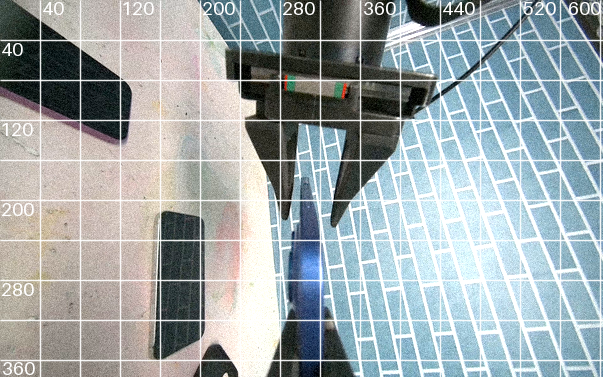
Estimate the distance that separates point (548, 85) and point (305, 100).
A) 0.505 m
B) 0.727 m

B

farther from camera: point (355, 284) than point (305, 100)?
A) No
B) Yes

B

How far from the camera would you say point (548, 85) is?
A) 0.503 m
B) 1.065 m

A

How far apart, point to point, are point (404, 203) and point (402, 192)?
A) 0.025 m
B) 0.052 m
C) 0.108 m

A

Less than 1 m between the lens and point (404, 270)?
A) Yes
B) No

A

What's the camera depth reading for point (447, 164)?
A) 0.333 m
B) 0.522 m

B

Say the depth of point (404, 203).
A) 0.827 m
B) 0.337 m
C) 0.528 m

C

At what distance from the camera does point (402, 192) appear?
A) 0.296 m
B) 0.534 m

B

